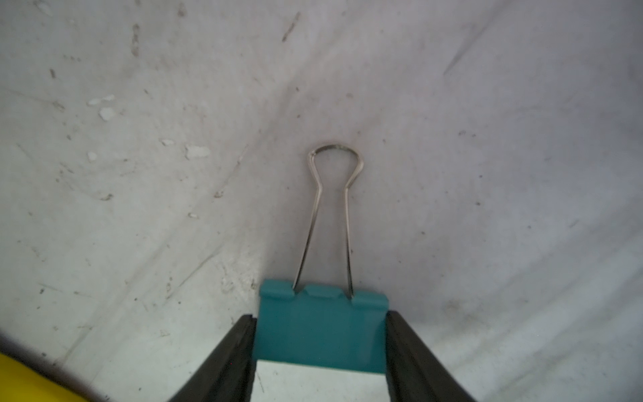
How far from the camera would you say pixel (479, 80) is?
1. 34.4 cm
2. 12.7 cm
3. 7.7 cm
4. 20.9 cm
3
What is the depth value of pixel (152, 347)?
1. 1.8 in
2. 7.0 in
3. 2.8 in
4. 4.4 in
4
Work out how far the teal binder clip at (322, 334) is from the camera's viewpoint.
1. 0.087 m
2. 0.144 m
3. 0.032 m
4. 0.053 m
1
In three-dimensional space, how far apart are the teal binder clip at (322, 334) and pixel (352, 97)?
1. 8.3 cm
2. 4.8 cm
1
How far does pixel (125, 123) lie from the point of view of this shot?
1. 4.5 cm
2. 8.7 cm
2
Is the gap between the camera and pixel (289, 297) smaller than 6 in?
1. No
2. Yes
2
